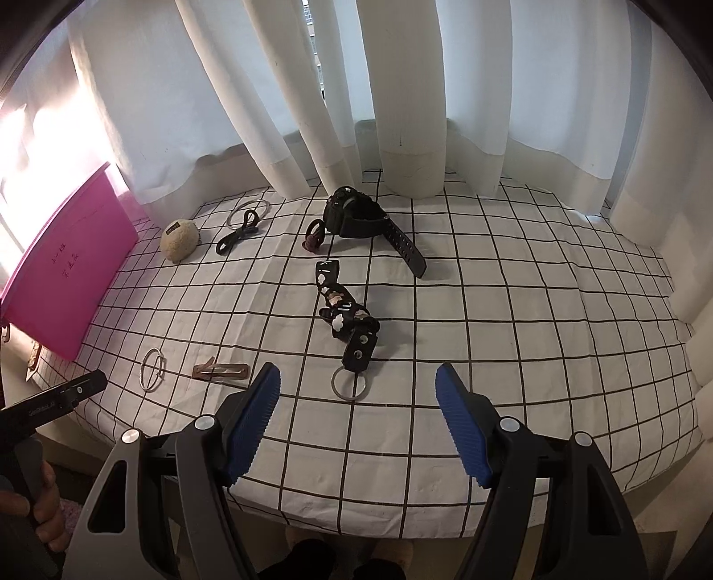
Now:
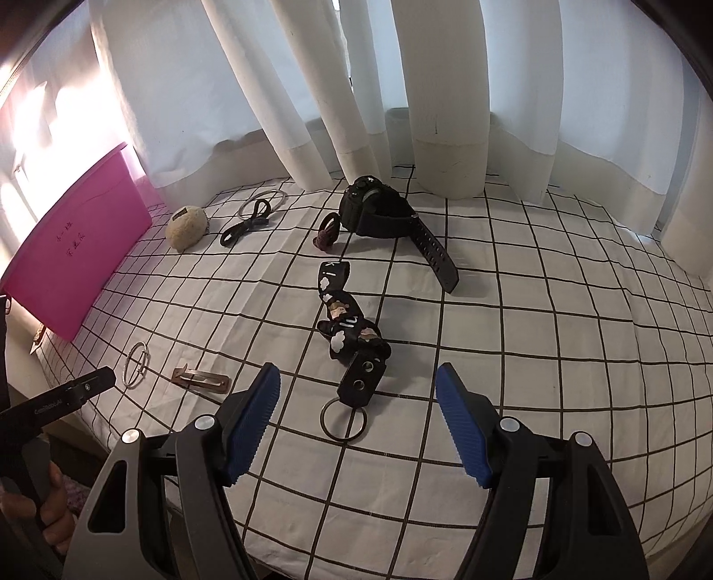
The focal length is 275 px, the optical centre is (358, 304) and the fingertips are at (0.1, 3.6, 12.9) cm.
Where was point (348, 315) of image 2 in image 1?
[344, 301]
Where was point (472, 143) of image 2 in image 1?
[432, 151]
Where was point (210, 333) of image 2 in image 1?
[222, 330]
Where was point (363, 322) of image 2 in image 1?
[356, 306]
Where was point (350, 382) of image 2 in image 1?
[351, 353]
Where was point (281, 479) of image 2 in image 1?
[306, 439]
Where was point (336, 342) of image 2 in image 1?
[337, 323]
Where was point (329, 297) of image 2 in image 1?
[327, 289]
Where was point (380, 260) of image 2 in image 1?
[361, 256]
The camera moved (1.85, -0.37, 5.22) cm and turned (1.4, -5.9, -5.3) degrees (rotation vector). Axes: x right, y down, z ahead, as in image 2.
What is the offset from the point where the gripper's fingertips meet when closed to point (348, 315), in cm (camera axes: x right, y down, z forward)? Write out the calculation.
Match in image 1: (344, 301)
Lens distortion: small
Corrected for the turn = (344, 301) rotated by (-1.4, 5.9, 5.3) degrees = (372, 308)
Parallax in x = 372 - 348 = 24 px
Pixels from centre = 372 - 358 = 14 px
Depth = (focal length * move right - pixels from centre * move ahead) / parallax = (275 * 1.85 - 14 * 5.22) / 24 = (508.75 - 73.08) / 24 = 435.67 / 24 = 18.2 cm
Right of the camera = (x - centre x) * depth / focal length = (348 - 358) * 18.2 / 275 = -0.7 cm
Down from the camera = (y - centre y) * depth / focal length = (315 - 304) * 18.2 / 275 = 0.7 cm
Offset = (right, down, depth) - fingertips = (-0.7, 0.7, 18.2) - (0.1, 3.6, 12.9) = (-0.8, -2.9, 5.3) cm
Between the fingers? no
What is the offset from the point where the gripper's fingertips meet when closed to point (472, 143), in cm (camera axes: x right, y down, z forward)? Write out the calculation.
Match in image 1: (432, 151)
Lens distortion: too large to triangulate
Depth by eye: about 23.0 cm
Right of the camera: about 11.8 cm
Down from the camera: about -16.5 cm
Offset = (right, down, depth) - fingertips = (11.8, -16.5, 23.0) - (0.1, 3.6, 12.9) = (11.7, -20.1, 10.1) cm
Between the fingers? no
